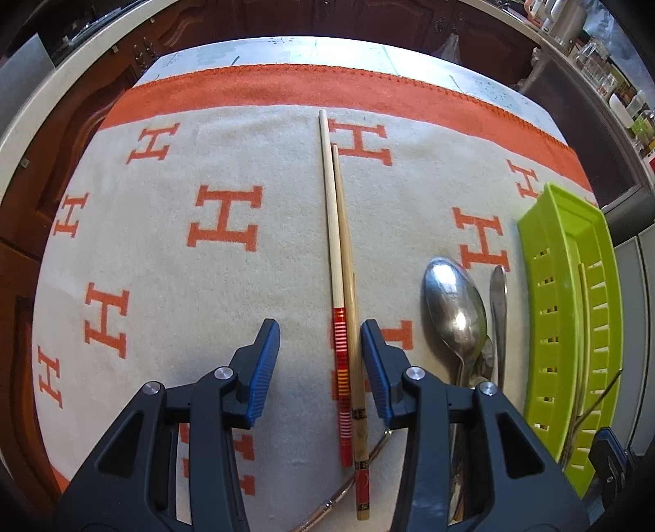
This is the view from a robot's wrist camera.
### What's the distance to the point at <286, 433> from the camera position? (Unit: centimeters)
11.8 centimeters

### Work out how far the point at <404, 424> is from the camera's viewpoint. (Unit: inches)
2.6 inches

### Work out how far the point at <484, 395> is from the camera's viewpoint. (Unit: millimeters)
61 millimeters

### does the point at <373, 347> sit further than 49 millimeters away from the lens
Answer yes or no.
yes

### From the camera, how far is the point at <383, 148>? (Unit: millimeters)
183 millimeters

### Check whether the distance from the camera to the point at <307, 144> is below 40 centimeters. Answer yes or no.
yes

